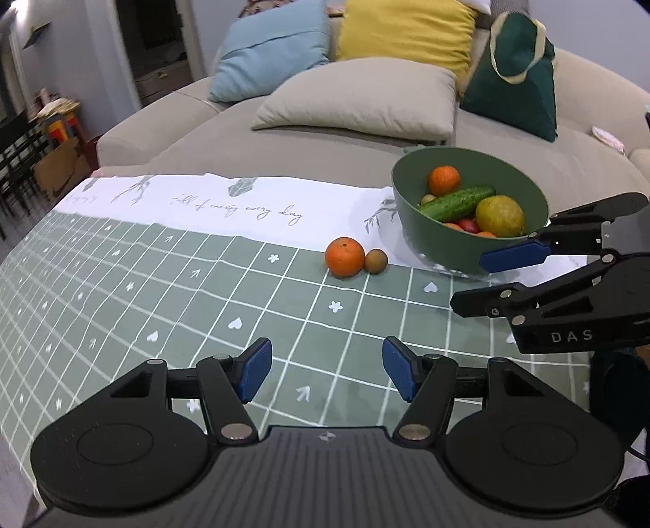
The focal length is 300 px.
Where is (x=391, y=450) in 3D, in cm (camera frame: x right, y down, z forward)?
(1.3, 3.8, 5.5)

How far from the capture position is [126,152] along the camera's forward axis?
0.719 m

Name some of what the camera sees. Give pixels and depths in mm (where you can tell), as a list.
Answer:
- green checked cloth (121,284): 365 mm
- green bowl (414,227): 304 mm
- dark green bag (512,81): 483 mm
- white printed band (228,202)
- small brown fruit (375,261): 328 mm
- beige sofa (325,146): 564 mm

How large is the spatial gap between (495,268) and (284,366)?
202mm

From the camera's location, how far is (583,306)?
98mm

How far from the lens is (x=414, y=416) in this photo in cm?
6.7

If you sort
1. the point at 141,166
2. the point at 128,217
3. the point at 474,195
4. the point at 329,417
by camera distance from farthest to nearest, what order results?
the point at 141,166, the point at 128,217, the point at 474,195, the point at 329,417

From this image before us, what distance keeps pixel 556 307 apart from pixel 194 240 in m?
0.432

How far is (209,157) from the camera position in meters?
0.605

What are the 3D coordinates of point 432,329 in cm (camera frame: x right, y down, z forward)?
(10.5, 5.9, 28.7)

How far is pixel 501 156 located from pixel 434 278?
36.8 cm

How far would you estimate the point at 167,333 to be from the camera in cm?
30.6

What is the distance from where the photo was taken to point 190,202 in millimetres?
487

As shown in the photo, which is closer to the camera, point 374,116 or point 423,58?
point 374,116

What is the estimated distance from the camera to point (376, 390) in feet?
0.817

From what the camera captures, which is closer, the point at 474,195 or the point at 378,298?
the point at 378,298

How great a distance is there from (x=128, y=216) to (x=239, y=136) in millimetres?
322

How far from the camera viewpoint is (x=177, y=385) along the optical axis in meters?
0.087
